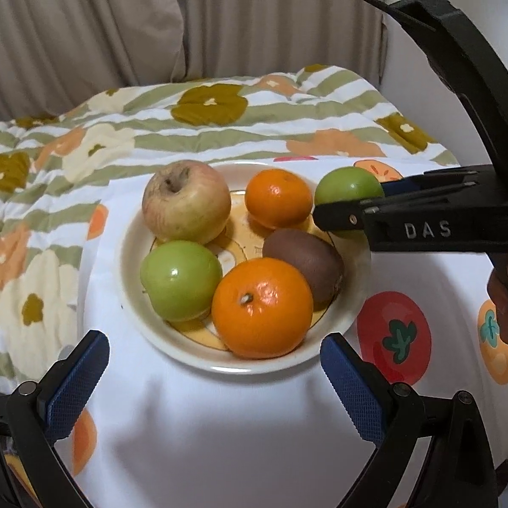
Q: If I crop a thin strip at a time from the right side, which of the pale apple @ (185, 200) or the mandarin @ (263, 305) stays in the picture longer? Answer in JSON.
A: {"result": "the pale apple"}
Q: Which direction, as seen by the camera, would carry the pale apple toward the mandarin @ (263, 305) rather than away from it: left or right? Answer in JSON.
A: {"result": "right"}
